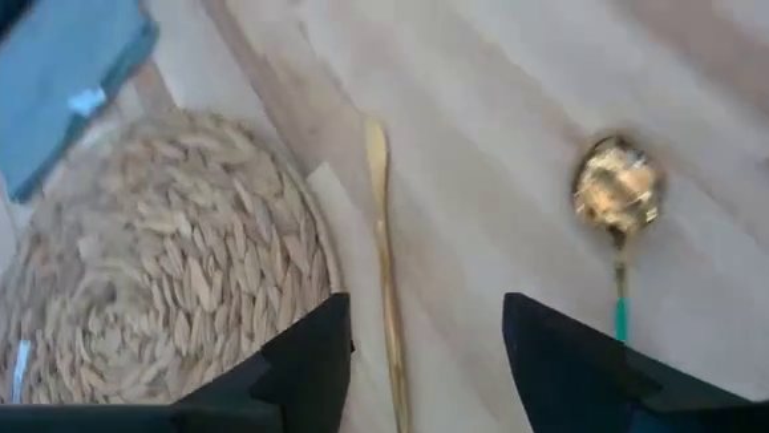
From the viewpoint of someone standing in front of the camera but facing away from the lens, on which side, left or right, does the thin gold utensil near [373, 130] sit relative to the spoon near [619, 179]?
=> left
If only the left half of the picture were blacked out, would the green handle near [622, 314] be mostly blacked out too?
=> no
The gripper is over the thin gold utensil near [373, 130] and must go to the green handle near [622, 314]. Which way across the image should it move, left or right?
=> right
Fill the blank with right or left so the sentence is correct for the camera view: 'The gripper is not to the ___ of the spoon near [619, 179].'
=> right
